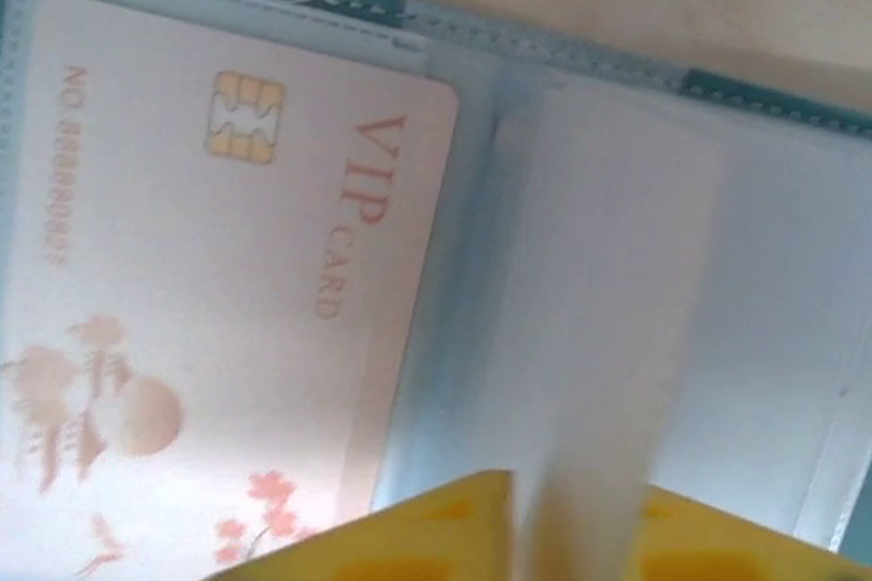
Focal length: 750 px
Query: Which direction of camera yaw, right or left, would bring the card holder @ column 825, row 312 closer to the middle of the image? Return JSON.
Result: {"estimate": "right"}
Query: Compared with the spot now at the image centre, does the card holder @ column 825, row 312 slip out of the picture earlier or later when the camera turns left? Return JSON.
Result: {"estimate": "earlier"}
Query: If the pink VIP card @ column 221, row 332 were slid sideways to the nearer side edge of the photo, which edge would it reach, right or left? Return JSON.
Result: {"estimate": "left"}
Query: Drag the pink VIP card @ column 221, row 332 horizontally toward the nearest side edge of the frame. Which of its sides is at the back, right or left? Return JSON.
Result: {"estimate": "right"}
